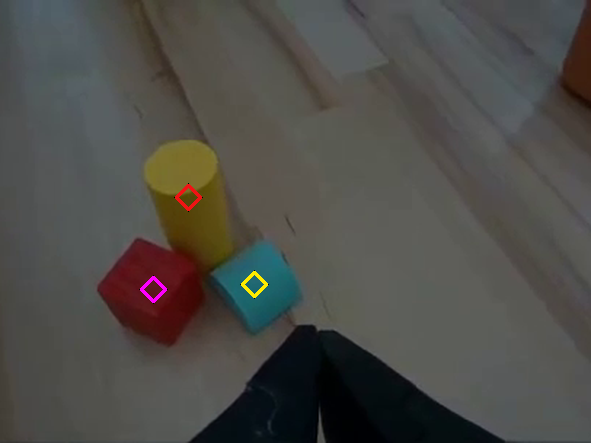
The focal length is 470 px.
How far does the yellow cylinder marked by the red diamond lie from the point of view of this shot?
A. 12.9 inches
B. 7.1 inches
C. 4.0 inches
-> B
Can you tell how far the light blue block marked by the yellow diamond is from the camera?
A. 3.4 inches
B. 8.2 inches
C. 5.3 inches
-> B
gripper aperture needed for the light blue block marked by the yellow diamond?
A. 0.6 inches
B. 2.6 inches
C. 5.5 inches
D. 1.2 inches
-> D
